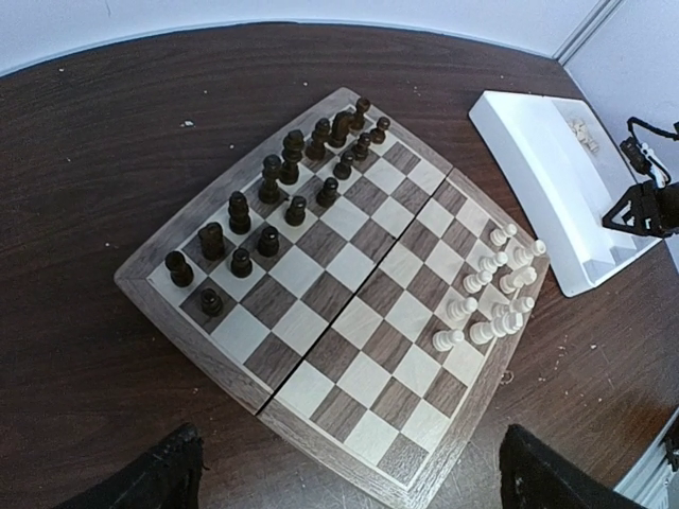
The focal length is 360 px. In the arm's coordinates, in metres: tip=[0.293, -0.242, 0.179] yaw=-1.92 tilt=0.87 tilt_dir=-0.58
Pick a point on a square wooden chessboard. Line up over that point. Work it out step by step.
Square wooden chessboard: pixel (316, 341)
Spot straight below the gripper: (296, 427)
Gap right in the image: about 0.012 m
Gap up in the image: about 0.060 m
Image right, in the arm's axes = (cos(yaw), sin(yaw)) = (cos(-1.92), sin(-1.92)) = (-0.342, -0.940)
Image up, in the arm's axes = (-sin(yaw), cos(yaw)) = (0.940, -0.342)
Move = gap right * image right + gap up * image up = 0.012 * (-0.342, -0.940) + 0.060 * (0.940, -0.342) = (0.052, -0.032) m
Goal = tip + move = (0.293, -0.242) + (0.052, -0.032) = (0.345, -0.274) m
Distance to move = sqrt(0.052^2 + (-0.032)^2) = 0.061 m
Lined up to begin with (within 0.02 m)? 0.061 >= 0.02, so no
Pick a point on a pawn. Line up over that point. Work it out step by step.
Pawn: pixel (326, 196)
Spot straight below the gripper: (296, 427)
Gap right in the image: about 0.011 m
Gap up in the image: about 0.170 m
Image right, in the arm's axes = (cos(yaw), sin(yaw)) = (cos(-1.92), sin(-1.92)) = (-0.342, -0.940)
Image up, in the arm's axes = (-sin(yaw), cos(yaw)) = (0.940, -0.342)
Move = gap right * image right + gap up * image up = 0.011 * (-0.342, -0.940) + 0.170 * (0.940, -0.342) = (0.156, -0.068) m
Goal = tip + move = (0.293, -0.242) + (0.156, -0.068) = (0.449, -0.310) m
Distance to move = sqrt(0.156^2 + (-0.068)^2) = 0.170 m
Lined up to begin with (within 0.02 m)? 0.170 >= 0.02, so no
